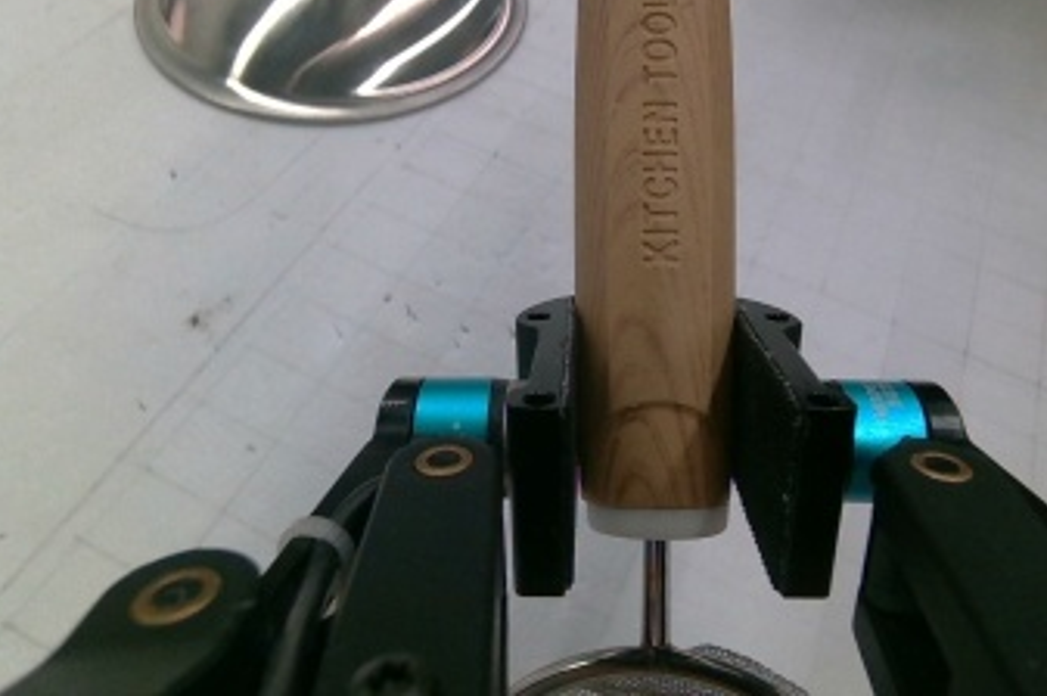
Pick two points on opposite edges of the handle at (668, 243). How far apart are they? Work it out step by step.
Actual size ≈ 2.2 cm
Endpoints: (576, 243), (731, 243)
Size in pixels = 731 - 576 = 155 px
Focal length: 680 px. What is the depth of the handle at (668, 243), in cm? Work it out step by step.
Depth = focal length · actual size / size in pixels = 680 · 2.2 / 155 = 9.7 cm
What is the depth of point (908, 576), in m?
0.063
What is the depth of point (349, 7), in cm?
25.8
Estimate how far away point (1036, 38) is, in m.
0.314
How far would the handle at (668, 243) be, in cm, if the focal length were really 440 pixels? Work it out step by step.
Depth = focal length · actual size / size in pixels = 440 · 2.2 / 155 = 6.2 cm
